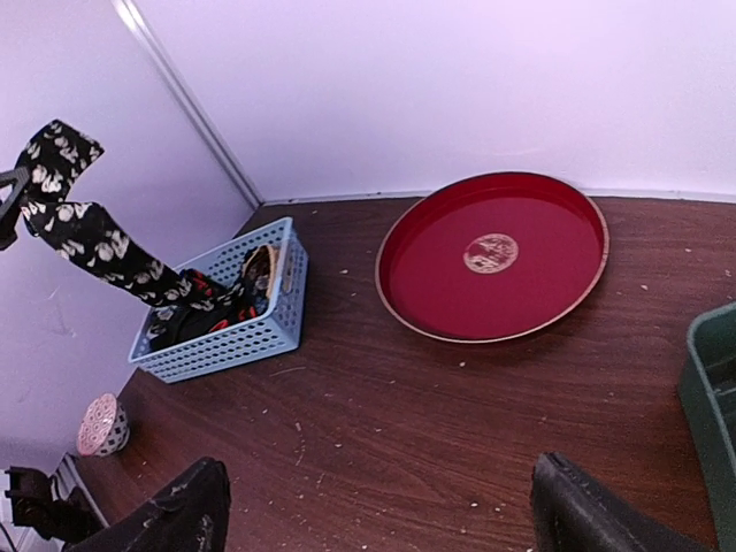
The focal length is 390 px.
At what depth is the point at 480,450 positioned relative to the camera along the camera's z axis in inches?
12.97

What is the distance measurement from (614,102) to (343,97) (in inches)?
16.50

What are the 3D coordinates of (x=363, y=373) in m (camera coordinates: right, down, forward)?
(-0.011, 0.116, 0.445)

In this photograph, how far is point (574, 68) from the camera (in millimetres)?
404

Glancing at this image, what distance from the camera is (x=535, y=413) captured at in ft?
1.085

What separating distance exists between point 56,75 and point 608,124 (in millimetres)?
921

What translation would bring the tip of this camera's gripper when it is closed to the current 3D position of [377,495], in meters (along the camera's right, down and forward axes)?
(0.003, 0.159, 0.244)

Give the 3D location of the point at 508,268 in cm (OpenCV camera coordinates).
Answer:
(16.5, -0.6, 45.9)

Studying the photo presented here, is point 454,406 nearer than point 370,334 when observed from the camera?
Yes

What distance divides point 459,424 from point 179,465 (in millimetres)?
379

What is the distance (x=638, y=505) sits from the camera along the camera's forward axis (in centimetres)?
23.0

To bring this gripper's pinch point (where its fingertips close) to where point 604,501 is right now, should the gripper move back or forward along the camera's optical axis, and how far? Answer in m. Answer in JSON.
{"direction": "back", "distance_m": 0.030}

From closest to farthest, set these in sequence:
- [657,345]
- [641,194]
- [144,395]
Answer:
[657,345] → [641,194] → [144,395]

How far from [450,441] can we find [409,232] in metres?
0.316

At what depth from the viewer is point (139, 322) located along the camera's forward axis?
691 millimetres

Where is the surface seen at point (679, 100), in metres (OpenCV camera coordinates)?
(0.384, -0.217, 0.353)

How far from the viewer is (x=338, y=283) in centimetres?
57.4

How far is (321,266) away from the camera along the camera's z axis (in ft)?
2.045

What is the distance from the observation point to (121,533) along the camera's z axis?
5.3cm

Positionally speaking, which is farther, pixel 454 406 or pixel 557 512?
pixel 454 406

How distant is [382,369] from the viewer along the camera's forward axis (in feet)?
1.439

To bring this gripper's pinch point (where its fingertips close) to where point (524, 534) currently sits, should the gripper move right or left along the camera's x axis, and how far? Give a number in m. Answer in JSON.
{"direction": "right", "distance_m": 0.124}

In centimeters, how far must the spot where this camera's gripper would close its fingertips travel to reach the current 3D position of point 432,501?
27.3

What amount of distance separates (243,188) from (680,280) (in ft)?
2.894

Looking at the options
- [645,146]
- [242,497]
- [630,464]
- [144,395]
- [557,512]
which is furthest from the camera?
[144,395]

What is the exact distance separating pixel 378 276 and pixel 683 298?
374 millimetres

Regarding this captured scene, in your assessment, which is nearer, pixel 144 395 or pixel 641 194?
pixel 641 194
